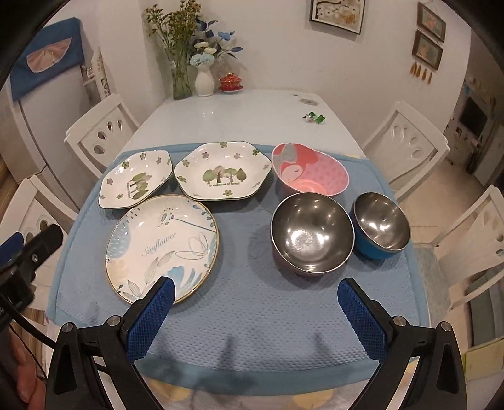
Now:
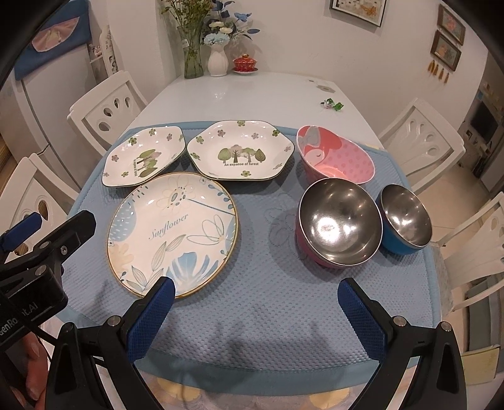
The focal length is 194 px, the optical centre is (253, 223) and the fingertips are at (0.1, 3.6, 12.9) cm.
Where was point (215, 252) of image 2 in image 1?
[199, 266]
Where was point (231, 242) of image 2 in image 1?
[212, 256]
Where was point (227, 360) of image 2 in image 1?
[213, 362]
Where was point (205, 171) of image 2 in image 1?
[190, 193]
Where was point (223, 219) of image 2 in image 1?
[206, 236]
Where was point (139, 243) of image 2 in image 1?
[133, 259]
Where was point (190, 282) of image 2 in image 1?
[178, 292]
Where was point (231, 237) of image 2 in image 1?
[213, 252]
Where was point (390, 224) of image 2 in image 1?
[363, 231]
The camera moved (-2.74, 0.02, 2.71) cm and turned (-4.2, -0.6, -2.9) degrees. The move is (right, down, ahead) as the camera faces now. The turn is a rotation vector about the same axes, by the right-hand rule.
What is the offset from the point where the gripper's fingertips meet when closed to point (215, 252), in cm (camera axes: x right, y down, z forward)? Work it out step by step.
Same point in image 1: (199, 266)
Lens distortion: too large to triangulate
Estimated depth ≈ 24.2 cm
Right of the camera ≈ -4.9 cm
Down from the camera ≈ 3.7 cm
Offset = (right, down, depth) - fingertips = (-4.9, 3.7, 24.2) - (0.1, 3.6, 12.9) = (-5.0, 0.1, 11.3) cm
Between the fingers? no
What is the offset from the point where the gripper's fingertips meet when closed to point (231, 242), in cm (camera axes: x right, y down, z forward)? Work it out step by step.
Same point in image 1: (212, 256)
Lens distortion: small
Corrected for the turn = (212, 256) rotated by (4.2, 0.6, 2.9) degrees = (213, 239)
Disparity in x = 213 - 231 = -18 px
Pixels from centre = 213 - 253 = -40 px
Depth = (focal length × move right - pixels from centre × move ahead) / disparity = (194 × (-2.74) - (-40) × 2.71) / (-18) = (-531.56 - (-108.4)) / (-18) = -423.16 / (-18) = 23.5 cm
Right of the camera = (x - centre x) × depth / focal length = (231 - 253) × 23.5 / 194 = -2.7 cm
Down from the camera = (y - centre y) × depth / focal length = (242 - 223) × 23.5 / 194 = 2.3 cm
Offset = (right, down, depth) - fingertips = (-2.7, 2.3, 23.5) - (0.1, 3.6, 12.9) = (-2.8, -1.3, 10.6) cm
Between the fingers? no
